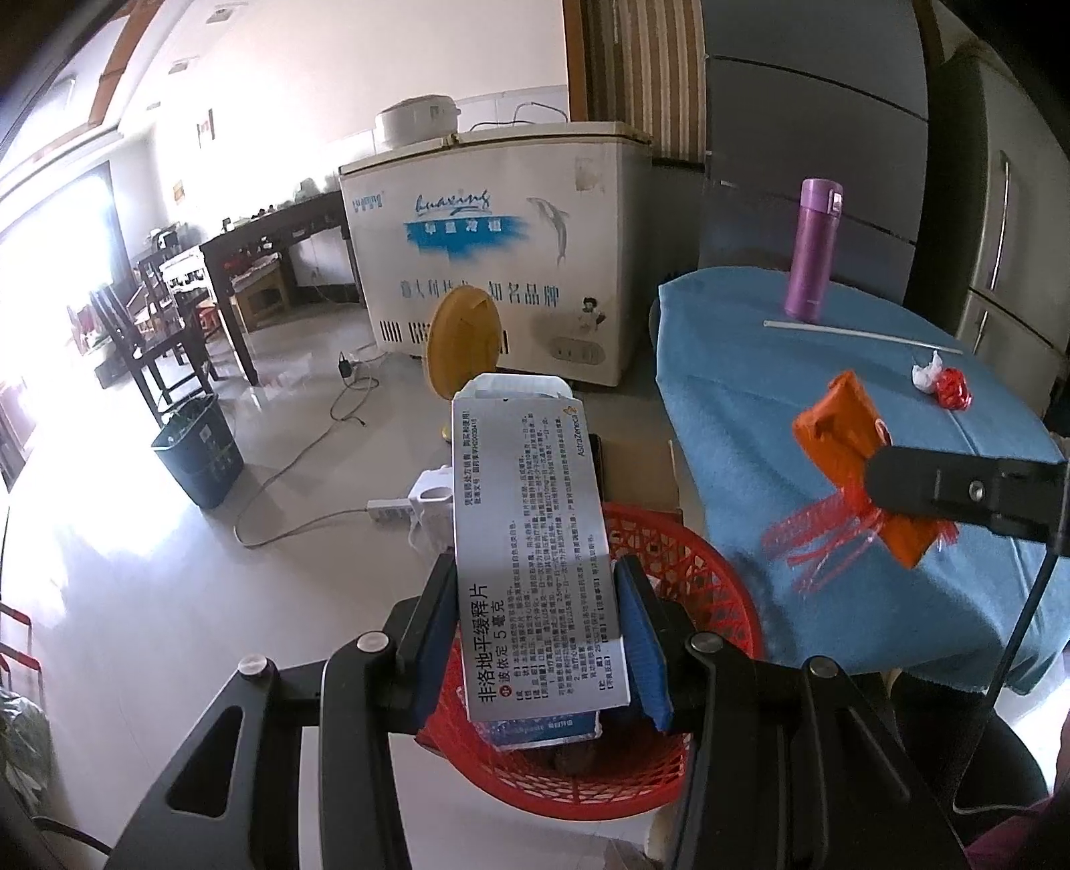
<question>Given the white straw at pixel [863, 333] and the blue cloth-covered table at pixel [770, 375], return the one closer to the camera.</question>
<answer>blue cloth-covered table</answer>
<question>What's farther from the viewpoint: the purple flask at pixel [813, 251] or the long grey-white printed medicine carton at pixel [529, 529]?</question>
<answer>purple flask</answer>
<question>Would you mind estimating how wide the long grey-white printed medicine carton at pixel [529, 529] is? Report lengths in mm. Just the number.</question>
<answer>43</answer>
